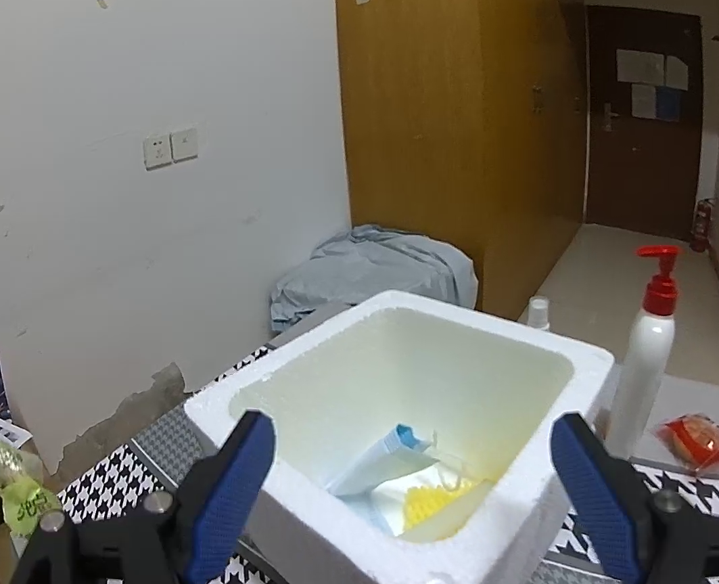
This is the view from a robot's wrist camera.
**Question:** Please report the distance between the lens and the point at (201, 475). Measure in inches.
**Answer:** 3.4 inches

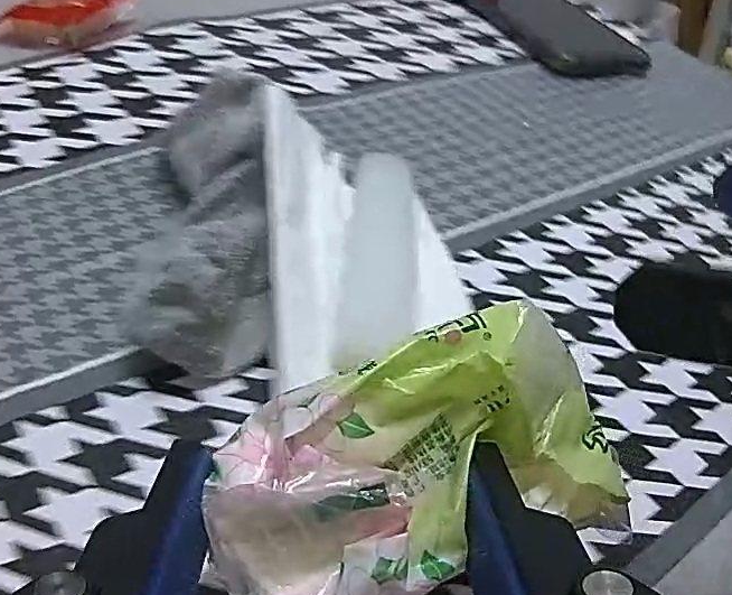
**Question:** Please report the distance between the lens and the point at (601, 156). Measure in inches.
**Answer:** 12.1 inches

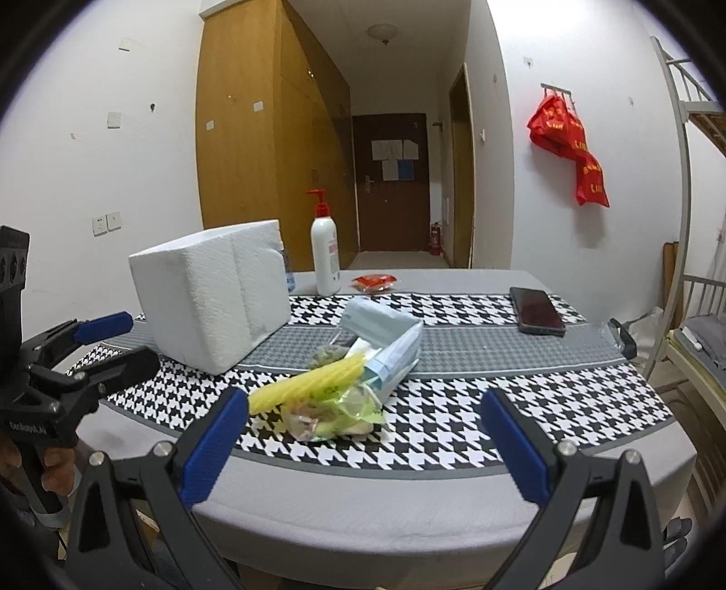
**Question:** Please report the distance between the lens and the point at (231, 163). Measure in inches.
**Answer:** 54.4 inches

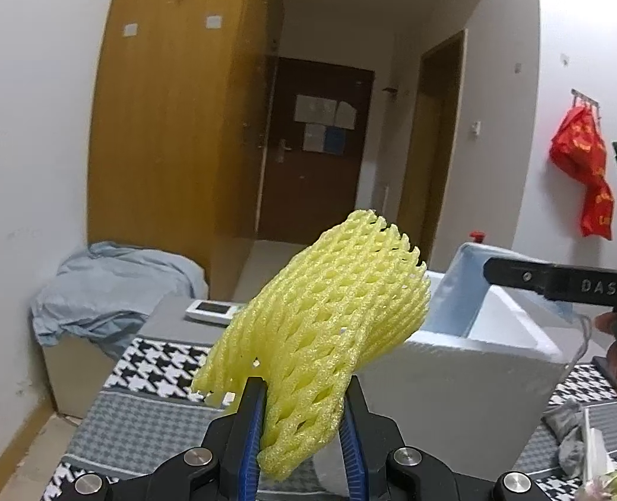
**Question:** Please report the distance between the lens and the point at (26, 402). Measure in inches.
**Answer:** 36.6 inches

